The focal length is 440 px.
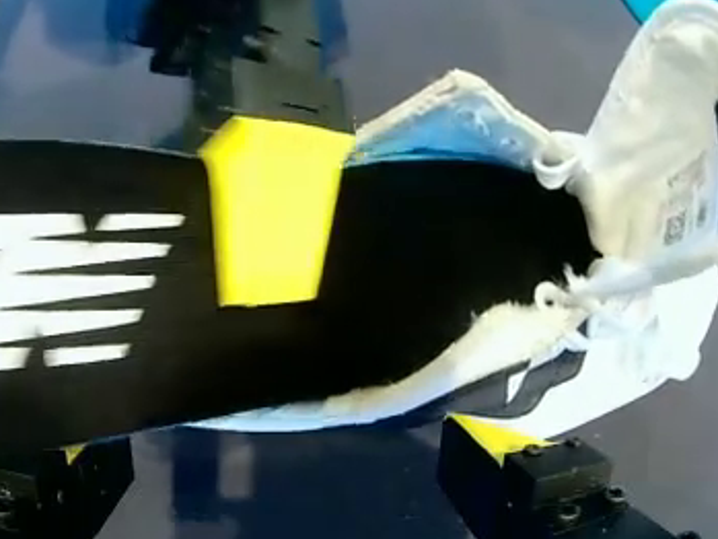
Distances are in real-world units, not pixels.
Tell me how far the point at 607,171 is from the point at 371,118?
15.3 cm

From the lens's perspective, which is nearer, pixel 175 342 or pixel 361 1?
pixel 175 342

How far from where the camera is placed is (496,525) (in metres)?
0.078

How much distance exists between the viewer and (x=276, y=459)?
181 mm

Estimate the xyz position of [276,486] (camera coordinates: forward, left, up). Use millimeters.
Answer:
(177, 34, -99)

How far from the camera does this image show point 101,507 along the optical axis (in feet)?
0.247

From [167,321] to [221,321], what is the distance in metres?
0.011

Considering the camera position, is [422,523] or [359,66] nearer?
[422,523]

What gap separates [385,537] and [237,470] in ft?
0.251

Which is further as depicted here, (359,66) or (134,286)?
(359,66)

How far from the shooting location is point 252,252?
84 mm

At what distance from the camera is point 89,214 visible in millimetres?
67

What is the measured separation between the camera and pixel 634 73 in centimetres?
9.3

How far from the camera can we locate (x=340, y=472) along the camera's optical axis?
0.181 meters

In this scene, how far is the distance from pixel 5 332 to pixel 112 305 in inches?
0.82

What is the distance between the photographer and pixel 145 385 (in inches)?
2.83

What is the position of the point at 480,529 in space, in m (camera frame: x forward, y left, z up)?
(0.085, -0.031, -0.060)

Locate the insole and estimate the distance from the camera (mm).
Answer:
(73,303), 63 mm
